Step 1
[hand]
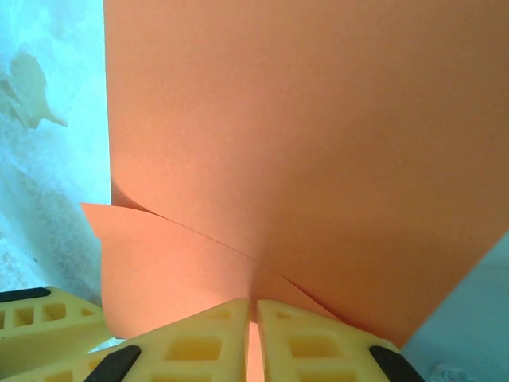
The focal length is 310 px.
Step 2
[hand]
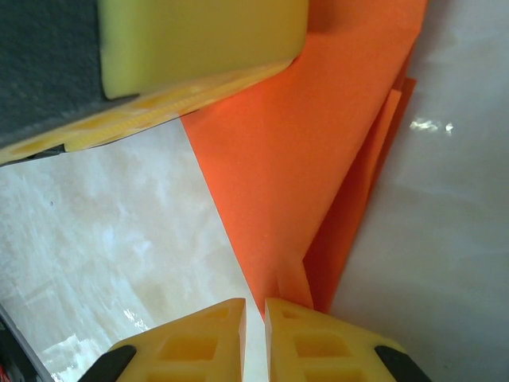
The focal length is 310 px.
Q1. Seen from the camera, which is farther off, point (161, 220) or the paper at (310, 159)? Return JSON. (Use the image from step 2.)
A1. {"value": "point (161, 220)"}

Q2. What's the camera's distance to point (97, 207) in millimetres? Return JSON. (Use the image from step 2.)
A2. {"value_mm": 157}

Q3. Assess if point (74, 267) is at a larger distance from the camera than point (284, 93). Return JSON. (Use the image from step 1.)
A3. {"value": true}

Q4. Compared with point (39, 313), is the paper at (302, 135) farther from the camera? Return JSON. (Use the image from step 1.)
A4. {"value": false}

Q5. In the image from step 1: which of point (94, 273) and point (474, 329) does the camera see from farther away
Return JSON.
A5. {"value": "point (94, 273)"}

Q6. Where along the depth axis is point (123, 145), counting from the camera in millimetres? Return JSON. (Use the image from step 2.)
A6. {"value_mm": 132}

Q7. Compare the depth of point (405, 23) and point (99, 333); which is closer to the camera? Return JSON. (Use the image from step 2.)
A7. {"value": "point (405, 23)"}

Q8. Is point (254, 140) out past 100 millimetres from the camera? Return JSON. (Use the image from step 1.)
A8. {"value": false}

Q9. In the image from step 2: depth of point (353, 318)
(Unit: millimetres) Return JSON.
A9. {"value_mm": 81}

